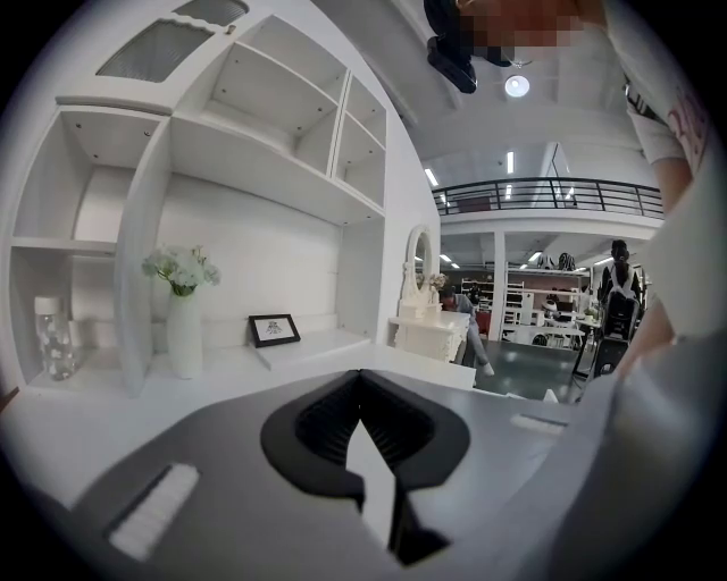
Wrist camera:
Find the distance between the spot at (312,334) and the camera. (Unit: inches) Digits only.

25.6

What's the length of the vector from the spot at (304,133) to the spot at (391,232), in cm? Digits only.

81.0

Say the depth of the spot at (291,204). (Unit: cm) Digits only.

56.8

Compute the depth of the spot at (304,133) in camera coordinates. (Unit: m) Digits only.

0.514

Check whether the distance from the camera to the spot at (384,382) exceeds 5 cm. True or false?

true

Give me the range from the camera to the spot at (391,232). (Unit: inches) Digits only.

45.9

